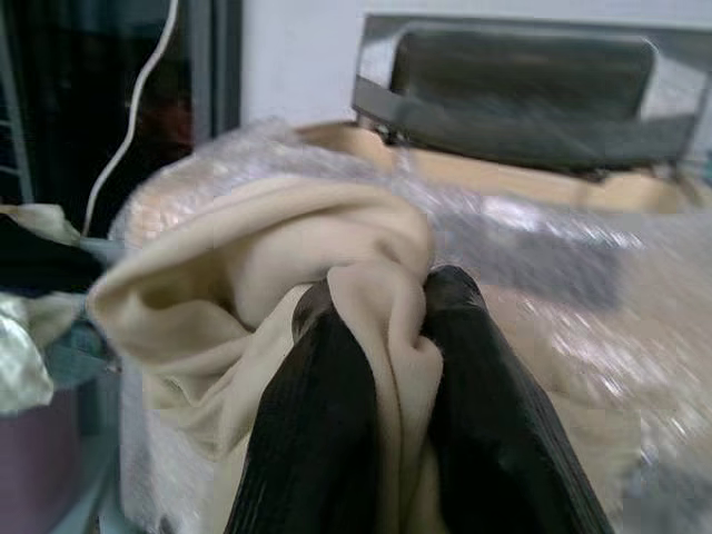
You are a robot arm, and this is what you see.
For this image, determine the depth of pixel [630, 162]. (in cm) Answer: 53.5 centimetres.
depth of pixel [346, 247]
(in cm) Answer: 8.6 centimetres.
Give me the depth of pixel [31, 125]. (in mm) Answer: 1132 millimetres.
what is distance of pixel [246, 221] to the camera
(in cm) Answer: 9.8 centimetres.
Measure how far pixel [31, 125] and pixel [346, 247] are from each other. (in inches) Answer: 53.9 inches.
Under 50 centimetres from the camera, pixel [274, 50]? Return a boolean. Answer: False
